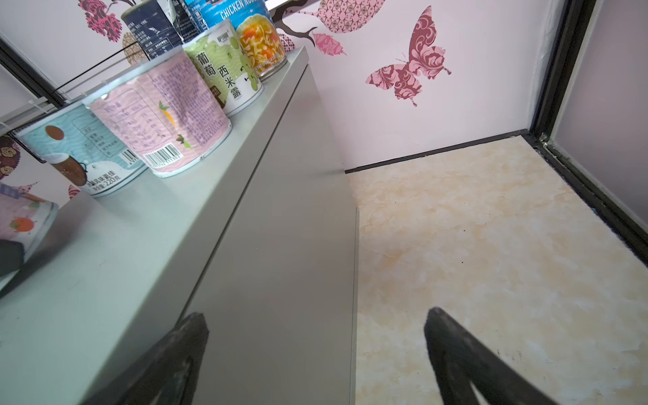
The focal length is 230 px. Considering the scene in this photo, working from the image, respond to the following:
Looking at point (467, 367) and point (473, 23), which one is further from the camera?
point (473, 23)

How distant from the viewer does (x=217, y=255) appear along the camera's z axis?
0.415 ft

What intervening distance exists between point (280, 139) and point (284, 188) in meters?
0.044

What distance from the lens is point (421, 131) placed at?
610 mm

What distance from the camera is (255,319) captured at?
0.148m

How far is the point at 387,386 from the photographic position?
0.315 meters

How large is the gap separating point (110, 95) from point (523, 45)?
0.693m

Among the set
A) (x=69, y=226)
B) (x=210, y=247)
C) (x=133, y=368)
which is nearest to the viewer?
(x=133, y=368)

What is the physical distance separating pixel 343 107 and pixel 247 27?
39.3cm

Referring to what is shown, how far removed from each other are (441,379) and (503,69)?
2.114 feet

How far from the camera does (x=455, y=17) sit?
459 millimetres

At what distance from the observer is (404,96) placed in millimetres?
566

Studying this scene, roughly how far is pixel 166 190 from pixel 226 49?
4.95 inches

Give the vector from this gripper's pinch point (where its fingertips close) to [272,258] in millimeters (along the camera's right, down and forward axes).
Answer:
(-32, -2, 82)

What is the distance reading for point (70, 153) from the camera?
0.576 feet

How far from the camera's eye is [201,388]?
0.105 metres

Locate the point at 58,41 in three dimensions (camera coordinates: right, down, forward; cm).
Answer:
(-62.5, -34.5, 55.4)

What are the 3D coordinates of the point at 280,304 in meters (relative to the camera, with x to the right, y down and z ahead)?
(-0.026, 0.083, 0.179)

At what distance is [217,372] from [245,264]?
52 mm

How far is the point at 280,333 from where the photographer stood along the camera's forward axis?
17.3cm

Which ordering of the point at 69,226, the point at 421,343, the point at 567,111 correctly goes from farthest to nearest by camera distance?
the point at 567,111, the point at 421,343, the point at 69,226

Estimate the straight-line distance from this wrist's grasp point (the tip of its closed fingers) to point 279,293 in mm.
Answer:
93

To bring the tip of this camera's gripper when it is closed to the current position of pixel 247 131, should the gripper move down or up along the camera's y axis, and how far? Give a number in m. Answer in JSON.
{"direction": "up", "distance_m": 0.094}

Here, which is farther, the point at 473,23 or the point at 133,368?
the point at 473,23

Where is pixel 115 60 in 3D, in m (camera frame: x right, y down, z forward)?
(-0.501, -0.310, 0.574)

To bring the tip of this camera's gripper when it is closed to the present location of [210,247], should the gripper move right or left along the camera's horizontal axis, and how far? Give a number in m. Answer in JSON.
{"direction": "left", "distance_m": 0.055}

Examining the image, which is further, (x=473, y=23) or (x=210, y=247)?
(x=473, y=23)
